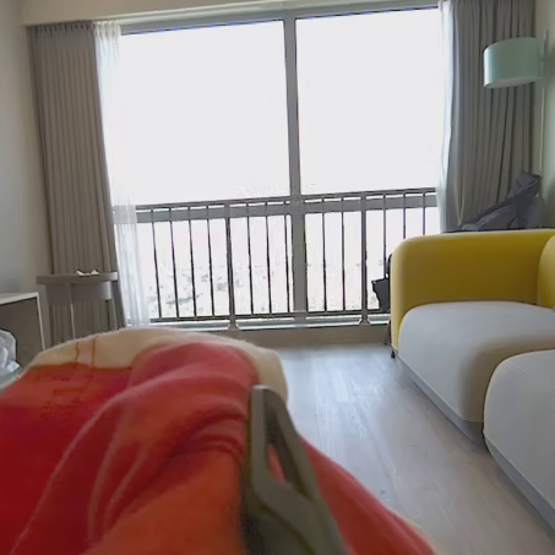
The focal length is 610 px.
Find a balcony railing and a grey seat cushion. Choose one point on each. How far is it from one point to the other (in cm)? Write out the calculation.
Balcony railing: at (228, 249), depth ≈ 391.2 cm
Grey seat cushion: at (462, 338), depth ≈ 189.7 cm
Gap across the image ≈ 89.7 cm
Depth gap = 391.2 - 189.7 = 201.5 cm
Total distance = √(gap across the image² + depth gap²) = √(89.7² + 201.5²) = 220.6 cm
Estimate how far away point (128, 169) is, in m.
3.810
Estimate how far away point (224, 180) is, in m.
3.878
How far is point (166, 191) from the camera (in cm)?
393.3
